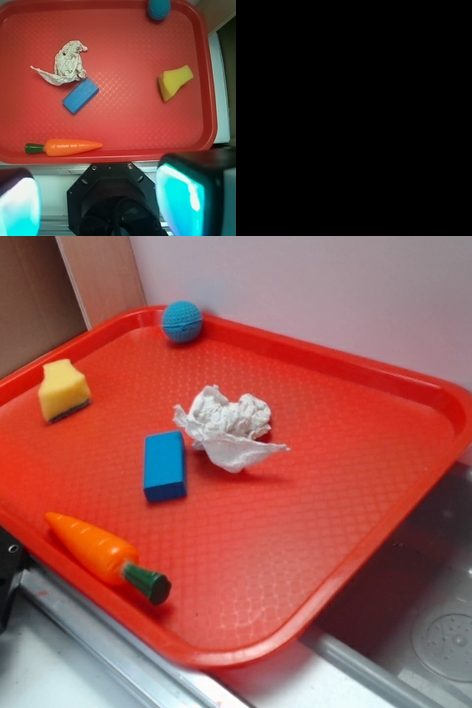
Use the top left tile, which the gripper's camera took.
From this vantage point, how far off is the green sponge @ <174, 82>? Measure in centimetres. The camera is 29.1 cm from the green sponge @ <174, 82>.
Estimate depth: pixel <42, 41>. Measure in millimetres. Roughly 283 mm from the viewpoint.
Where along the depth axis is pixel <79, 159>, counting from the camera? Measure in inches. Its depth is about 10.2 in.
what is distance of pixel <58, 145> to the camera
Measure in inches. That's 9.9 in.
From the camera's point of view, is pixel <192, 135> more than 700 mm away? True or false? false
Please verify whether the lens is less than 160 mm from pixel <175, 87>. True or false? false
